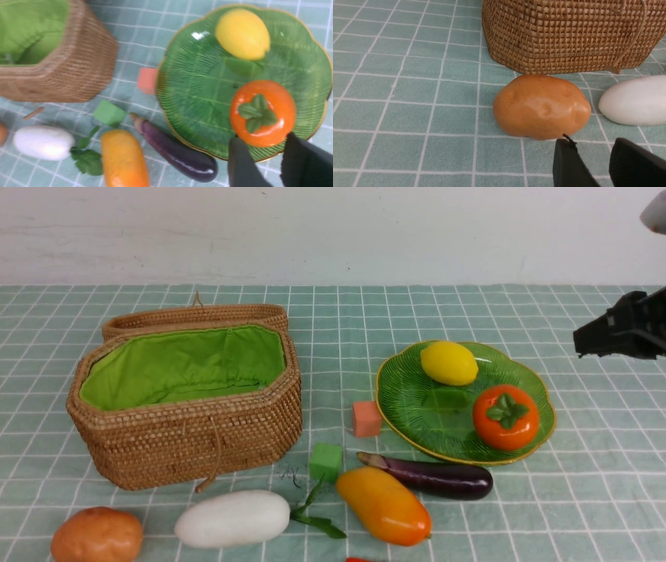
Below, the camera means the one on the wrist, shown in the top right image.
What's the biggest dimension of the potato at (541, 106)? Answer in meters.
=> 0.092 meters
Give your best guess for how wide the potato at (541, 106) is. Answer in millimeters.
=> 62 millimeters
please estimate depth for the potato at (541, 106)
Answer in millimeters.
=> 206 millimeters
